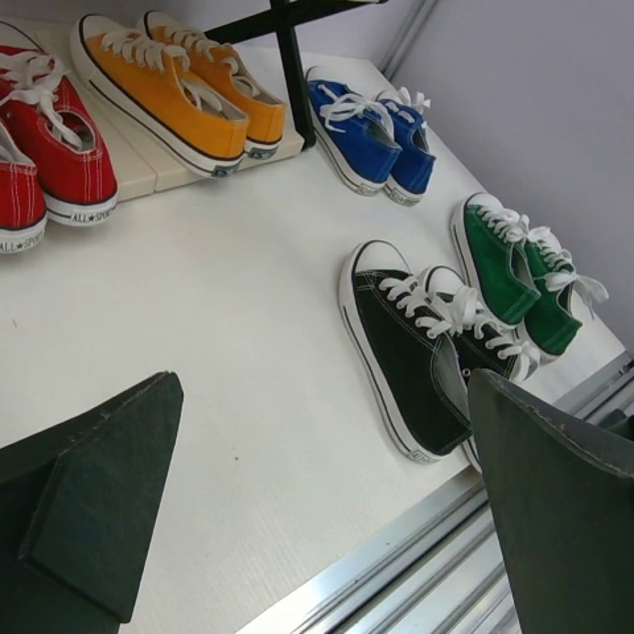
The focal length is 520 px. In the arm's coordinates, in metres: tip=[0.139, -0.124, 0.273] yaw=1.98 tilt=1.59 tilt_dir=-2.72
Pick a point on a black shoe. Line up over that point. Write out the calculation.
Black shoe: at (402, 340)
Where the gripper would land: (156, 590)
Error right in the picture ≈ 0.176 m
Error up in the picture ≈ 0.229 m
Picture right, in the arm's axes = (cos(yaw), sin(yaw)) = (cos(1.98), sin(1.98)) = (-0.398, 0.917)
Picture up, in the arm's axes = (-sin(yaw), cos(yaw)) = (-0.917, -0.398)
Move = error right * picture right + error up * picture up = 0.176 * (-0.398, 0.917) + 0.229 * (-0.917, -0.398) = (-0.280, 0.070) m
New position = tip + move = (0.139, -0.124) + (-0.280, 0.070) = (-0.141, -0.054) m
Distance to move = sqrt((-0.280)^2 + 0.070^2) = 0.289 m
Lined up already (within 0.02 m)? 0.289 >= 0.02, so no
